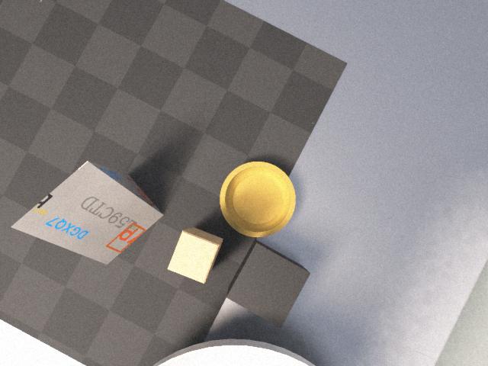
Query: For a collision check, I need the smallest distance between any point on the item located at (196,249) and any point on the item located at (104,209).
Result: Around 2.3 centimetres.
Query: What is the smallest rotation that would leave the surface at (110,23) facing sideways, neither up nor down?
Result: Around 90°.
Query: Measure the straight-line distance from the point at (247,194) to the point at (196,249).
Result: Around 6.9 centimetres.
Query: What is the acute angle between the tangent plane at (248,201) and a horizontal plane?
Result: Around 0°.
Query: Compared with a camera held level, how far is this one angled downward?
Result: Around 86°.
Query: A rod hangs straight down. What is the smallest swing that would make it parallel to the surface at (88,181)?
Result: Around 26°.
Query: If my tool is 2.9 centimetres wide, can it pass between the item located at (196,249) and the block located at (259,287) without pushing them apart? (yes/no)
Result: No.
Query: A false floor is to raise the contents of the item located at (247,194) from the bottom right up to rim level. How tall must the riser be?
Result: Around 0.9 centimetres.
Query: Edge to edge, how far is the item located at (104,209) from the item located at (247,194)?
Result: Around 4.3 centimetres.
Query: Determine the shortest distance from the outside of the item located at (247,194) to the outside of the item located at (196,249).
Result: Around 1.1 centimetres.
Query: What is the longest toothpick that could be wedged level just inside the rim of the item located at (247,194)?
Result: Around 4.5 centimetres.
